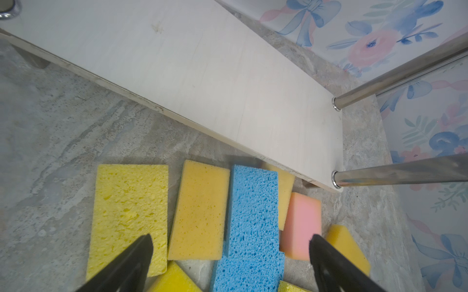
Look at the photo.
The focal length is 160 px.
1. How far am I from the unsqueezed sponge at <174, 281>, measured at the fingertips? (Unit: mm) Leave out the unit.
148
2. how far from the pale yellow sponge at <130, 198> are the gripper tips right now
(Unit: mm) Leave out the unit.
152
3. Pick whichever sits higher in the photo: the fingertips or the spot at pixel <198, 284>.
the fingertips
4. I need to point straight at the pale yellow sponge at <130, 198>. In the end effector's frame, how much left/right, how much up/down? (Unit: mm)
115 left / 46 down
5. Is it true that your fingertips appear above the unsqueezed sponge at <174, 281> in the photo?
yes
